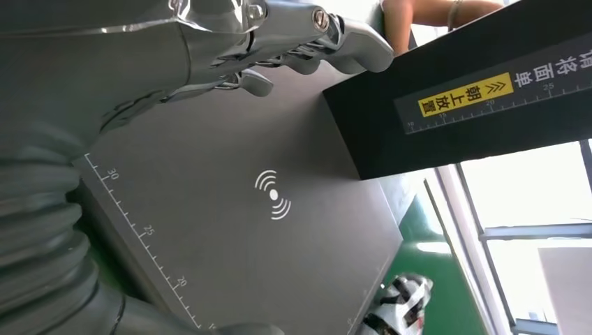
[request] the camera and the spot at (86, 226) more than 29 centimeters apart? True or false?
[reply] False
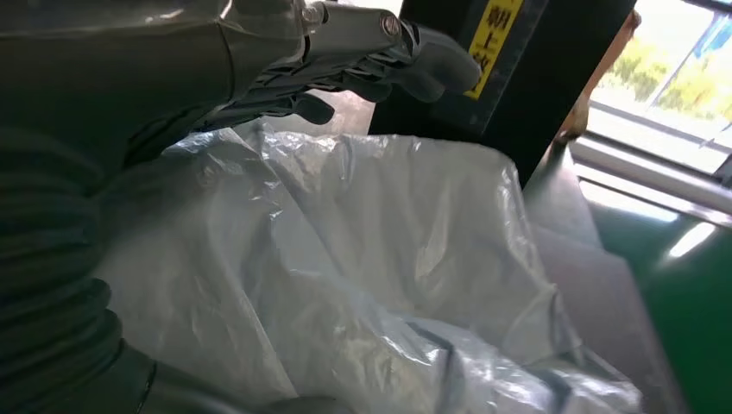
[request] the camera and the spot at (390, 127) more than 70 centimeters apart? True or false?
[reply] False
